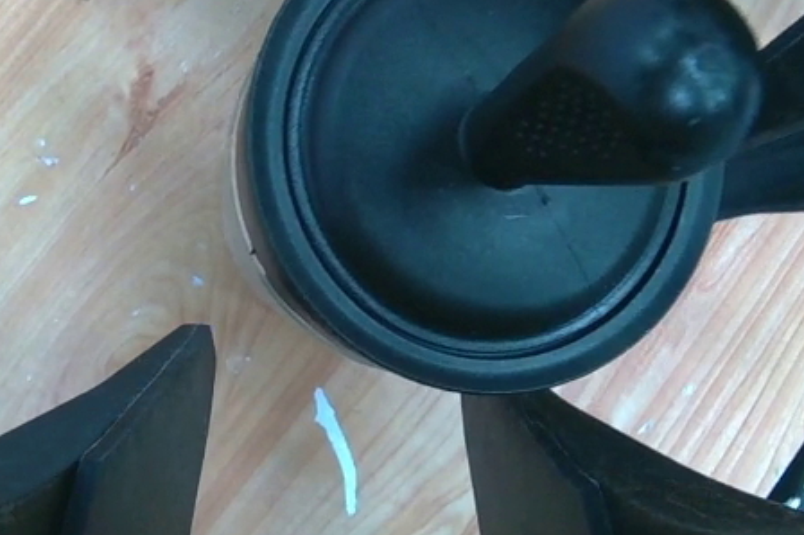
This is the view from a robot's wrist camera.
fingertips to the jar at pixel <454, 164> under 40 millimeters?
No
